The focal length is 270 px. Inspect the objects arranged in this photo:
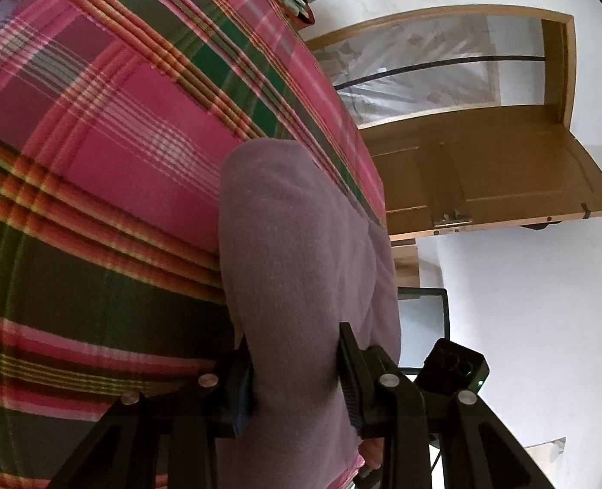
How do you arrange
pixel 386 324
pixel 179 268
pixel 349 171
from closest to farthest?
1. pixel 179 268
2. pixel 386 324
3. pixel 349 171

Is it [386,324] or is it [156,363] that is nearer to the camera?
[156,363]

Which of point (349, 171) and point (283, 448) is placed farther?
point (349, 171)

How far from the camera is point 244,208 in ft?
0.338

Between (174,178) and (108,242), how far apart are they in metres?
0.057

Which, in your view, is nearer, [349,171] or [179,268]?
[179,268]

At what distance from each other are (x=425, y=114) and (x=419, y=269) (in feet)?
3.772

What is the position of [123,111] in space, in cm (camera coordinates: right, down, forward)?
(-9.9, -7.7, 11.0)

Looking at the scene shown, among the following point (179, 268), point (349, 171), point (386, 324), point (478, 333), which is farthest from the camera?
point (478, 333)

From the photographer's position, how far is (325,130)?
37.6cm

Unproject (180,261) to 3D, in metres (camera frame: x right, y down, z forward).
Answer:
(-0.069, 0.009, 0.142)

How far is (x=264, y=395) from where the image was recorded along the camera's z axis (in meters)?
0.087

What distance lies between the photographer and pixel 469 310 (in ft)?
3.583

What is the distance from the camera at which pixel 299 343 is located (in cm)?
9.4

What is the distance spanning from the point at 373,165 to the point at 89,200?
2.183 feet

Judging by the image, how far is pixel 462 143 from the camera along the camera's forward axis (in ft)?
4.128

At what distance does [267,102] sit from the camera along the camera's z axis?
24.4cm

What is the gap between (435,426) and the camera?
61 mm

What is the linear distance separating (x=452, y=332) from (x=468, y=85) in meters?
1.563

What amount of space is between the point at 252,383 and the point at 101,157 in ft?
0.420

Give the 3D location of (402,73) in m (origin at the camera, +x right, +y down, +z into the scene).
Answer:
(0.650, -1.110, 1.350)

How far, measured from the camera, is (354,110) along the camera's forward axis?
171.5 cm
